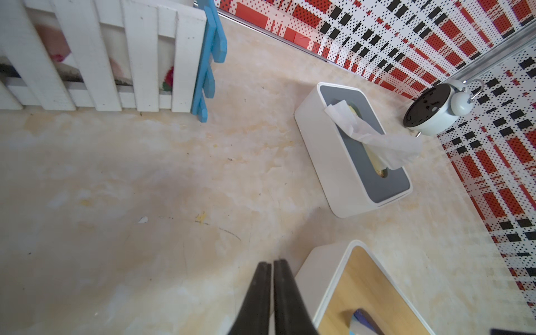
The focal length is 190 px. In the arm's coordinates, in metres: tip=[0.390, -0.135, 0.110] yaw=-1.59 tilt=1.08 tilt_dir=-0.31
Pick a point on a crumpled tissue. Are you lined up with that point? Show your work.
Crumpled tissue: pixel (373, 138)
Going straight down, the gripper lands at: (219, 278)
Error right in the image ≈ 0.145 m
Error up in the image ≈ 0.137 m
Image right, in the arm's axes = (cos(yaw), sin(yaw)) = (cos(-1.59), sin(-1.59)) = (-0.019, -1.000)
Image up, in the arm's axes = (-sin(yaw), cos(yaw)) = (1.000, -0.019)
Move = error right · image right + error up · image up = 0.145 · (-0.019, -1.000) + 0.137 · (1.000, -0.019) = (0.134, -0.148) m
New position = tip + move = (0.390, -0.135) + (0.134, -0.148) = (0.524, -0.283) m
Length of the move = √(0.134² + (-0.148)²) = 0.200 m
Lined up (within 0.02 m)? 0.200 ≥ 0.02, so no
